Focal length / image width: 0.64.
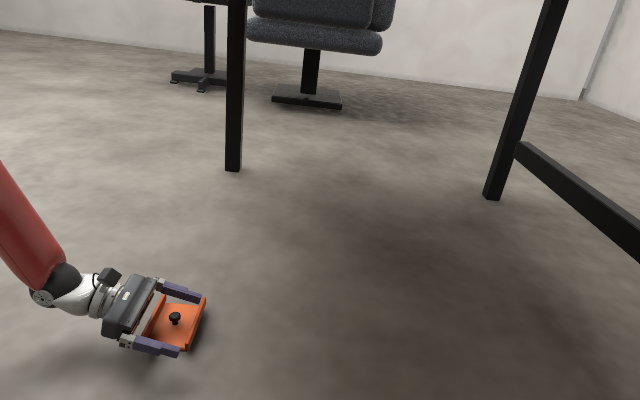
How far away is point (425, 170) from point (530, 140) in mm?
1058

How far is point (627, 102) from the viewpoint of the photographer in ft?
11.54

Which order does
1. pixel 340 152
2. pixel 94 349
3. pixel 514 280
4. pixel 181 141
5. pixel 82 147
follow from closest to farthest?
pixel 94 349 < pixel 514 280 < pixel 82 147 < pixel 181 141 < pixel 340 152

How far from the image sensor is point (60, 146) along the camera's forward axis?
1537 mm

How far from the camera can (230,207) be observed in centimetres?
127.4

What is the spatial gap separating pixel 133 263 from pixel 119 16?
352.3 cm

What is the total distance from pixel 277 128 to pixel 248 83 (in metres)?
1.03

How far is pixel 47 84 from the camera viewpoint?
89.67 inches

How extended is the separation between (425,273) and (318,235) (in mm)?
313

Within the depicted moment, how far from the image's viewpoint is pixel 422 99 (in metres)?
3.16

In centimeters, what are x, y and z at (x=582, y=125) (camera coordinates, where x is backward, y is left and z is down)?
(-300.4, -190.5, -54.1)

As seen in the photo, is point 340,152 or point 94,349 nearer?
point 94,349

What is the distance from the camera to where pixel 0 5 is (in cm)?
365.5

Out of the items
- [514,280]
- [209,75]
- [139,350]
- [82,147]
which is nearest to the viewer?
[139,350]

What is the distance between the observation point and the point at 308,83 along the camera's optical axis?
2531 mm

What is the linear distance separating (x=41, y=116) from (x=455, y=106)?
2.58 metres

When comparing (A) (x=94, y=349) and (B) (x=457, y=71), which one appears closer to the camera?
(A) (x=94, y=349)

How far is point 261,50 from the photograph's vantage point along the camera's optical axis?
381.9 centimetres

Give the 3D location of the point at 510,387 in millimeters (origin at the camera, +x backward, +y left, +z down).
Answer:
(-778, -358, 352)

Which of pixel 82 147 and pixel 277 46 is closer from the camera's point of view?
pixel 82 147

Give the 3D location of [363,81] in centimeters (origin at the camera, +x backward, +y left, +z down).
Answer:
(-356.0, -37.4, -101.9)

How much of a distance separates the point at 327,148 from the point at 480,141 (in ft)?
3.13

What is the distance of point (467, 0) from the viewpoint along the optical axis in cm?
363.3
